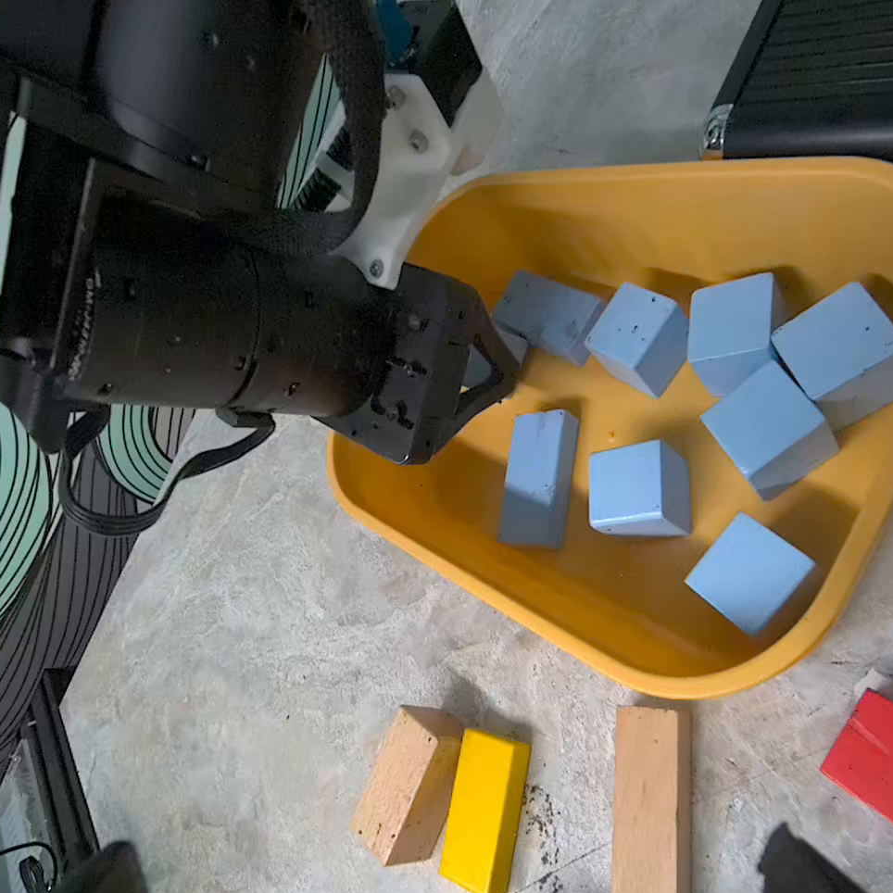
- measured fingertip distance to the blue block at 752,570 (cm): 15.7
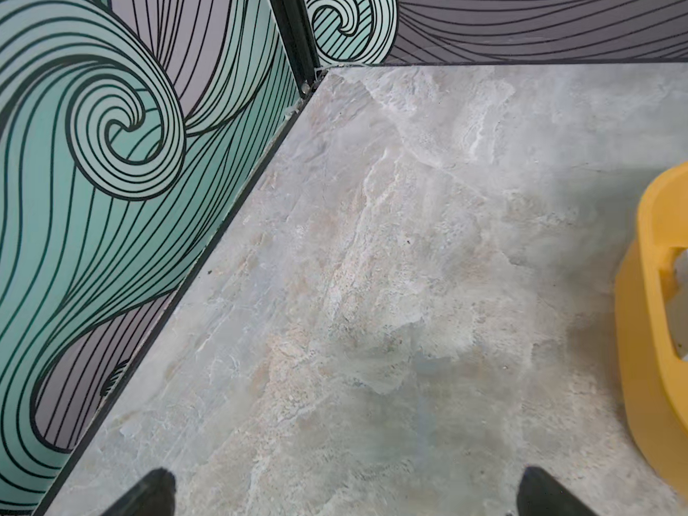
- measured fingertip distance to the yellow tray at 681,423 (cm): 12.4
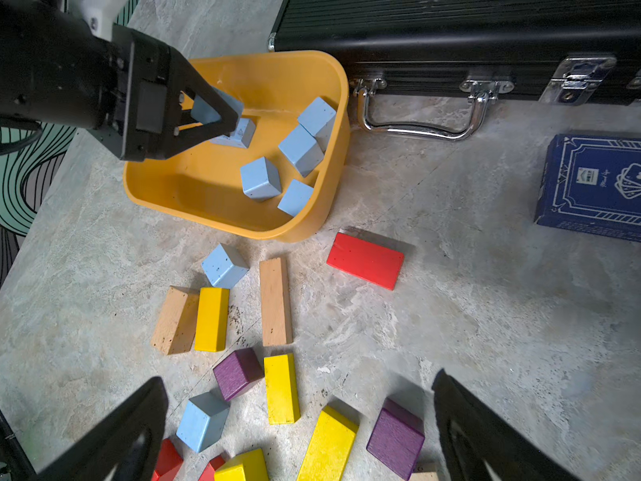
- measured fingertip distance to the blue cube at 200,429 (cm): 19.2
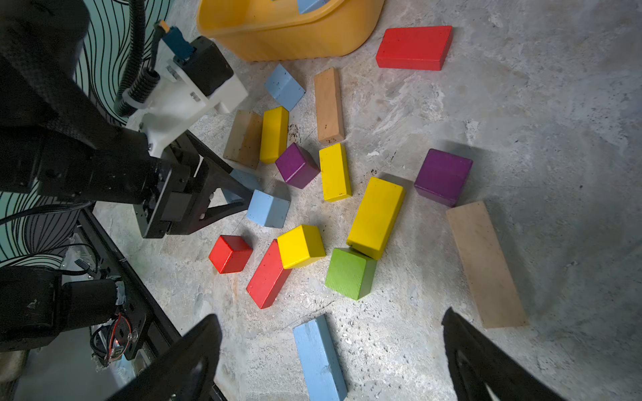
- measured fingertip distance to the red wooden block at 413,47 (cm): 22.2
